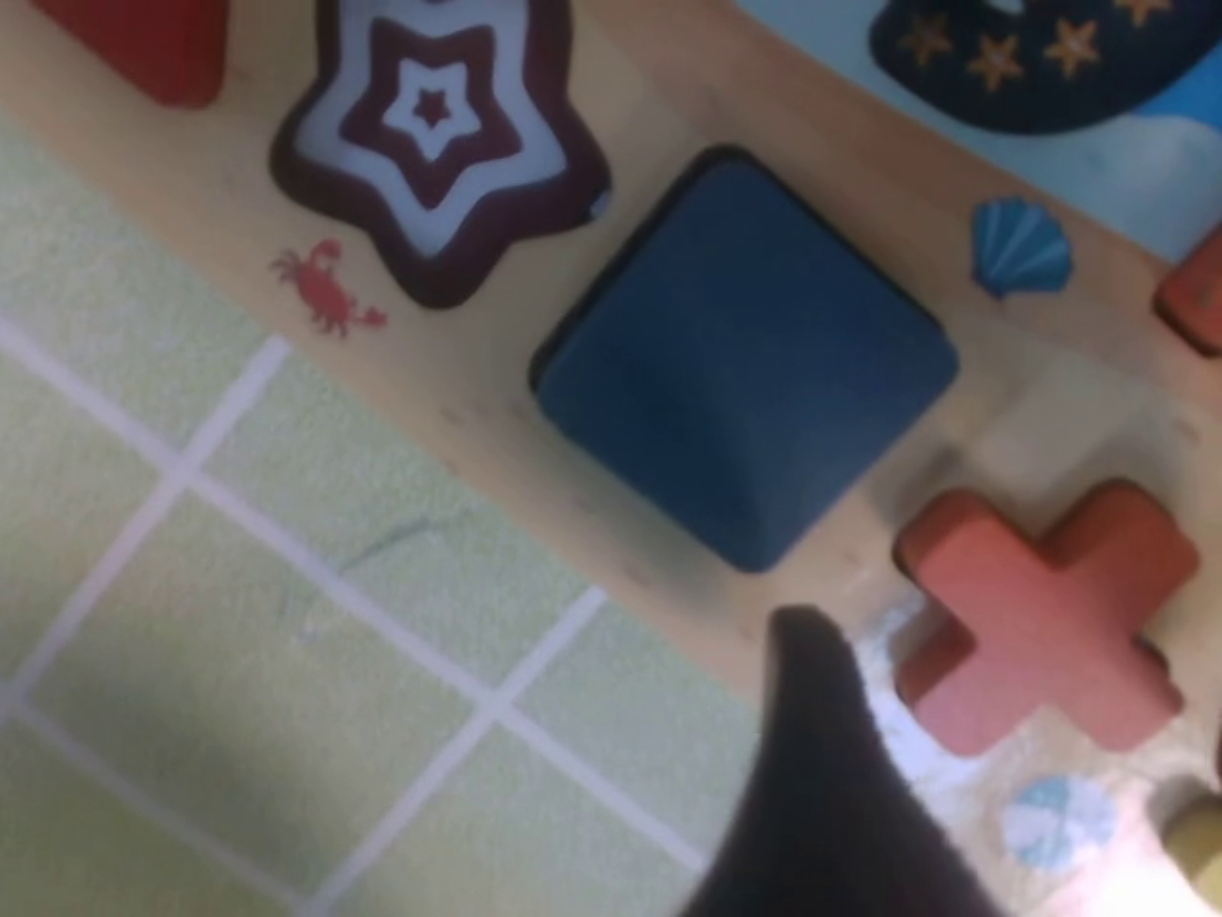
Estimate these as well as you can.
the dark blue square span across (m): 0.038
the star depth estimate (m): 0.132
